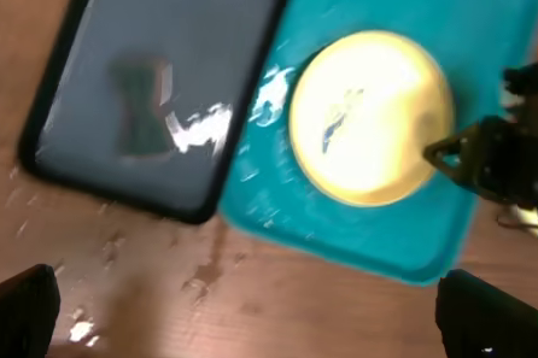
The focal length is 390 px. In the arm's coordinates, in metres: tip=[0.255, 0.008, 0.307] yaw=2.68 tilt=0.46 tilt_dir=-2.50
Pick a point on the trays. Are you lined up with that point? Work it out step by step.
Trays: pixel (187, 189)
Where the gripper would land: (181, 165)
Gap right in the image ~ 0.007 m
Gap up in the image ~ -0.025 m
Image right, in the arm's axes = (cos(yaw), sin(yaw)) = (cos(2.68), sin(2.68)) = (-0.895, 0.445)
Image up, in the arm's axes = (-sin(yaw), cos(yaw)) = (-0.445, -0.895)
Move = gap right * image right + gap up * image up = 0.007 * (-0.895, 0.445) + (-0.025) * (-0.445, -0.895) = (0.005, 0.025) m
Goal = tip + move = (0.255, 0.008) + (0.005, 0.025) = (0.260, 0.033) m
Distance to move = sqrt(0.005**2 + 0.025**2) = 0.025 m
Lined up (within 0.02 m)? 0.025 >= 0.02, so no
